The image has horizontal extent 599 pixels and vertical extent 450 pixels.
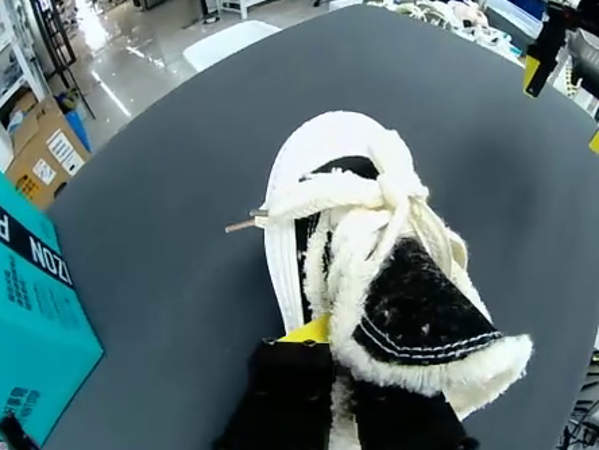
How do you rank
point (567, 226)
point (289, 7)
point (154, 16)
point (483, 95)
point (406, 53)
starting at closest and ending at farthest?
point (567, 226), point (483, 95), point (406, 53), point (289, 7), point (154, 16)

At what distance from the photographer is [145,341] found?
228mm

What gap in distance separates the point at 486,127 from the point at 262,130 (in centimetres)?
30.7

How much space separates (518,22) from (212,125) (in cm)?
151.8

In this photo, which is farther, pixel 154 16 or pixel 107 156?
pixel 154 16

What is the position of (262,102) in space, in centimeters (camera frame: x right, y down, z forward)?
(-5.6, -16.9, 37.1)

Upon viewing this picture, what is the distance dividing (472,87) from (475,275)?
1.090ft

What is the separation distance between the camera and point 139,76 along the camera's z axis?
1987mm

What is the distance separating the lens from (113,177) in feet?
1.094

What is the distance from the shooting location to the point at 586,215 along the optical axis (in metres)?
0.236

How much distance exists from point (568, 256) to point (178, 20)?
397.9 centimetres

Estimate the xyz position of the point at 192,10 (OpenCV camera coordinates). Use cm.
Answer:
(-157.5, -277.6, 281.4)

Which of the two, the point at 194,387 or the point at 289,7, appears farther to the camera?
the point at 289,7

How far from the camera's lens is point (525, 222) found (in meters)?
0.246

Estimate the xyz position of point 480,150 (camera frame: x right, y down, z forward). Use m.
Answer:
(0.227, -0.094, 0.299)

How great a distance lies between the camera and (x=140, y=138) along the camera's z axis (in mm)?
365

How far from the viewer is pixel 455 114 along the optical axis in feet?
1.097

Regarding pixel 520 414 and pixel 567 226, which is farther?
pixel 567 226

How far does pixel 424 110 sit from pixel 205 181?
0.972 feet

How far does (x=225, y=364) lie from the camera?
0.215m

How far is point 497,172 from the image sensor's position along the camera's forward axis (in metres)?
0.281

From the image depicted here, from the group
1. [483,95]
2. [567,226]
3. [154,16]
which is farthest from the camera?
[154,16]

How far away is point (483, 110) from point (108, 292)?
54.8 cm
